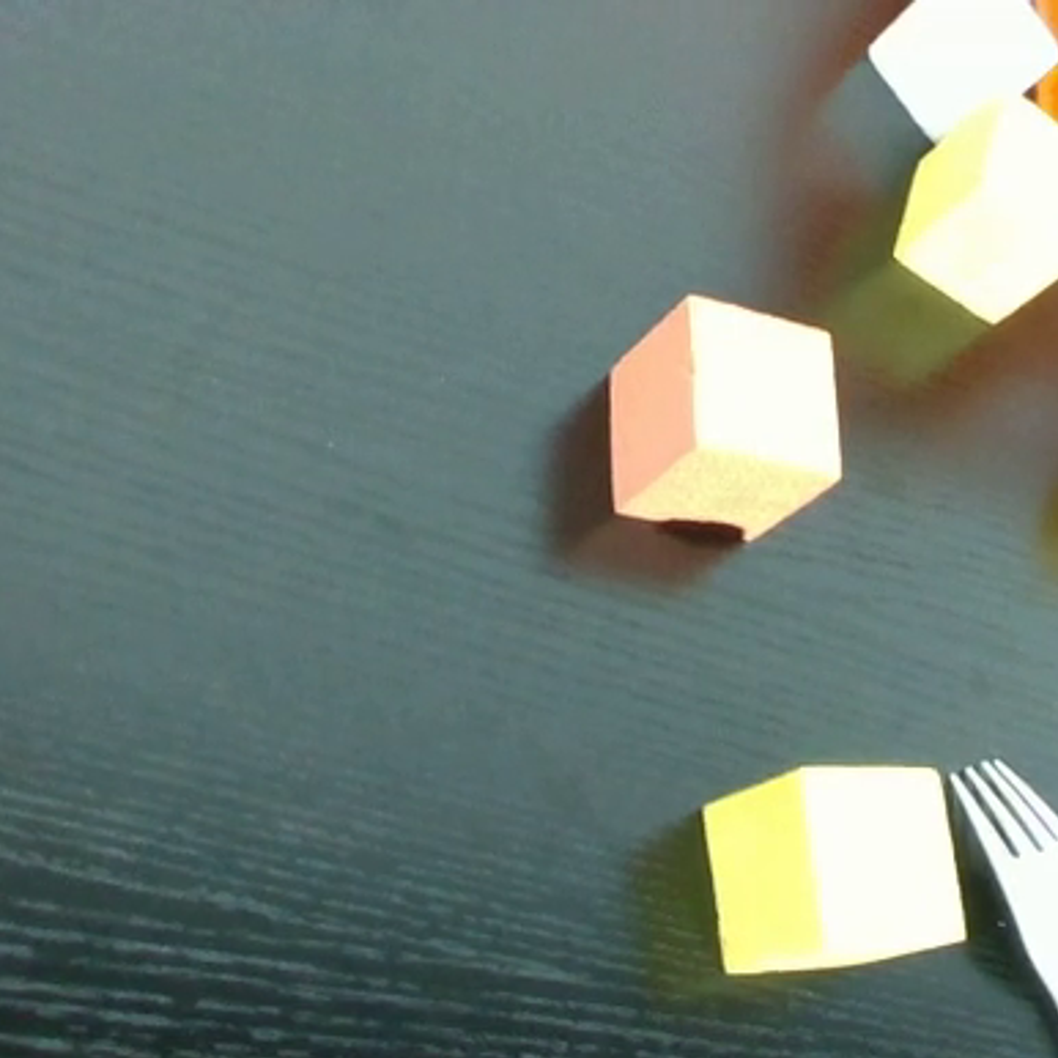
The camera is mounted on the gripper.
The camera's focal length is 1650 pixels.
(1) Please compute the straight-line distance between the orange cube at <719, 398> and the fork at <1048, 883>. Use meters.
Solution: 0.14
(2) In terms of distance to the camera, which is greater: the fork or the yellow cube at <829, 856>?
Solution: fork
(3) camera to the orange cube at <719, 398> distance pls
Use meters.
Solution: 0.34
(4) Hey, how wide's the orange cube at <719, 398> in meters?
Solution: 0.05
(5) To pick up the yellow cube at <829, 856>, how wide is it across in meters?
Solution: 0.05
